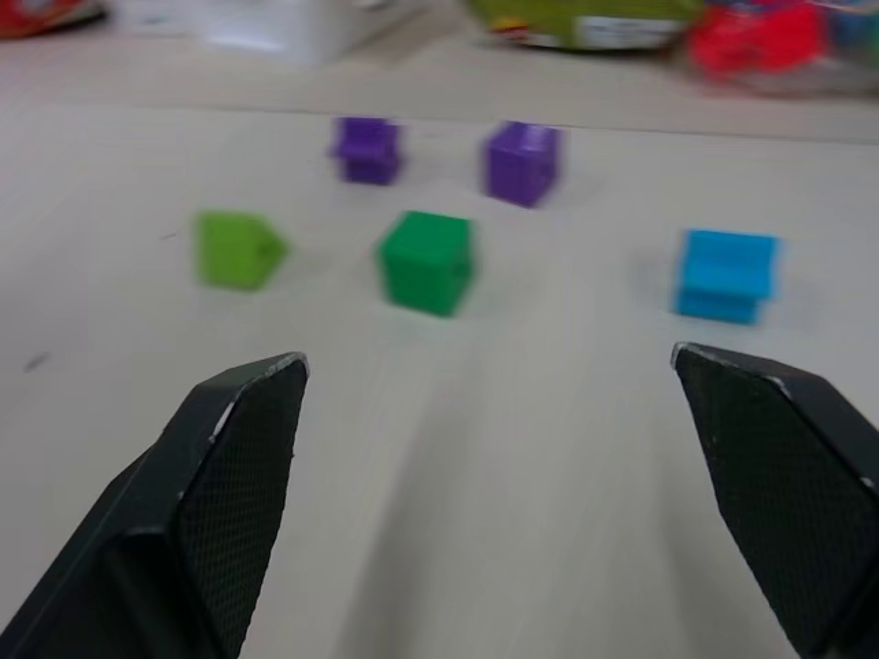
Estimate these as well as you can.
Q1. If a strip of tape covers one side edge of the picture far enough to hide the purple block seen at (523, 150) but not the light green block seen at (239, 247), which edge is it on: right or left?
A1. right

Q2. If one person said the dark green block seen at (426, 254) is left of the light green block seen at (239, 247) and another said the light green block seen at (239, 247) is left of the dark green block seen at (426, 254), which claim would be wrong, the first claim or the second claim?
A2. the first claim

